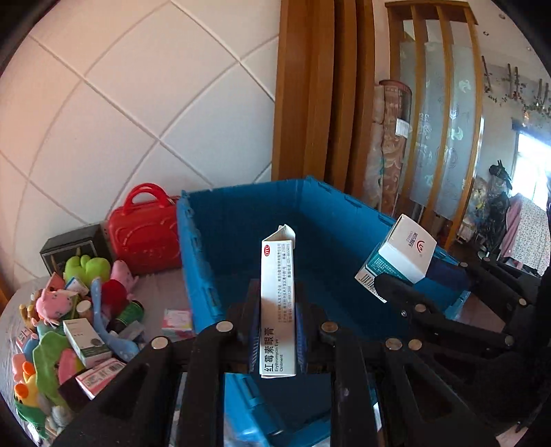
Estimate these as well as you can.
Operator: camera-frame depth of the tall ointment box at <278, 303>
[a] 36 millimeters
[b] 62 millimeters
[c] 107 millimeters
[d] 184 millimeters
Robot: c
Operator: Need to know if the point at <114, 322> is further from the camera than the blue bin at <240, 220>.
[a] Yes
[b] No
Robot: b
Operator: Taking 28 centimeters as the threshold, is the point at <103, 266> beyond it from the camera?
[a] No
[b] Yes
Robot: b
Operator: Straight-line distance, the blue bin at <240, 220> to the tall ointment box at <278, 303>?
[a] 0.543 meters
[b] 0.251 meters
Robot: a
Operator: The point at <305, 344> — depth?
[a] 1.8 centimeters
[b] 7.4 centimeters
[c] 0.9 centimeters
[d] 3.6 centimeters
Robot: b
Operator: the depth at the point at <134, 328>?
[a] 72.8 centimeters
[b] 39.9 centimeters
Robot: b
